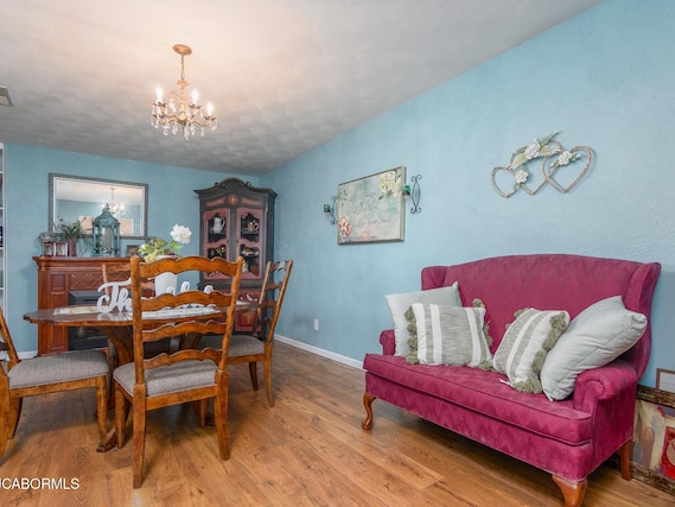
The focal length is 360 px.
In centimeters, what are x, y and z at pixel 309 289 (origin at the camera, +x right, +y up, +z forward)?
(-35, -43, 435)

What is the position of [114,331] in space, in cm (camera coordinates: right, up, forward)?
(-128, -45, 204)

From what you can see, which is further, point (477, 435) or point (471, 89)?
point (471, 89)

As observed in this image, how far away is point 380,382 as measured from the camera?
2181mm

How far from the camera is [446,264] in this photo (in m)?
2.76

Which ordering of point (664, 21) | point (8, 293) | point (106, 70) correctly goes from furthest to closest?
point (8, 293)
point (106, 70)
point (664, 21)

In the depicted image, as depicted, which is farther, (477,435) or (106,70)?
(106,70)

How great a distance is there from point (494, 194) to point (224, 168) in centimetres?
371

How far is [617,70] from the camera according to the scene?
1.93 meters

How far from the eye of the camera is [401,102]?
3.08 m

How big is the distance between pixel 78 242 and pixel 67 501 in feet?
11.6

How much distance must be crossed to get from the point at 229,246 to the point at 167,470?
3.36m

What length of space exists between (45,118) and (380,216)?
315 centimetres

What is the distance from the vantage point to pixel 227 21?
1.99m

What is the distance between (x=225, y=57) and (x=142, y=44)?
1.60ft

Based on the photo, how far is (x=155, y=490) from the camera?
1.57 meters

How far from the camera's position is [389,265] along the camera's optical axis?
3235mm

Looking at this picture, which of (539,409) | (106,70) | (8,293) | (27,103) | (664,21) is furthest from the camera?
(8,293)

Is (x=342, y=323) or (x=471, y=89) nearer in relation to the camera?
(x=471, y=89)

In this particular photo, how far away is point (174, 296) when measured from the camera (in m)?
1.60

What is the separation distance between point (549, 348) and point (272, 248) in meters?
3.84

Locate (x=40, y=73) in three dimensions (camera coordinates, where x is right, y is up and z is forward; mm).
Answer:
(-2057, 1250, 2453)

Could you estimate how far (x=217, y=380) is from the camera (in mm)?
1829
